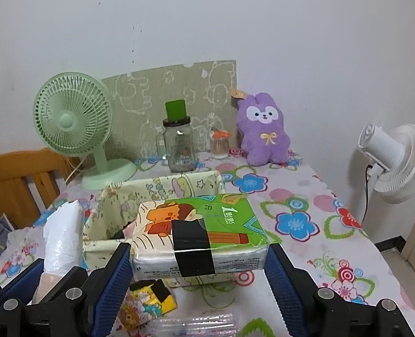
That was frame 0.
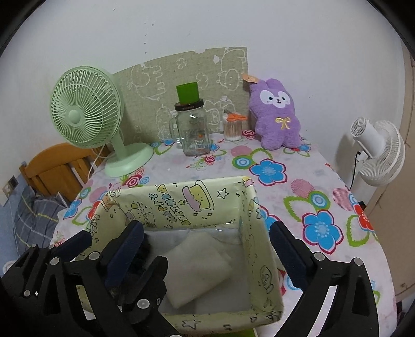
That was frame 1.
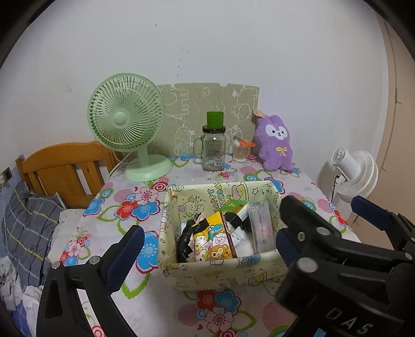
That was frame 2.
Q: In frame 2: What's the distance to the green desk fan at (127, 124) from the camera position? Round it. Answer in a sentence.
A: That's 33 cm.
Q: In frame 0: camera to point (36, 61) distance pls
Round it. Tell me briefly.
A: Around 57 cm.
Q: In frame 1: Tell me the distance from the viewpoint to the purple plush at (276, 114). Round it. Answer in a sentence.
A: It's about 36 cm away.
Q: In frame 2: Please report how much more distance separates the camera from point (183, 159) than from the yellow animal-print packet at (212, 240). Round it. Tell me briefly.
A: 39 cm, approximately.
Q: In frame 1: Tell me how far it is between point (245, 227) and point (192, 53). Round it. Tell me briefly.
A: Best guess: 47 cm.
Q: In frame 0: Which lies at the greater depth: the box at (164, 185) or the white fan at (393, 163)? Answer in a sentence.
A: It's the white fan.
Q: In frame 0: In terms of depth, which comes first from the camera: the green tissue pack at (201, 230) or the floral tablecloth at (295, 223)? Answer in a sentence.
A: The green tissue pack sits closer.
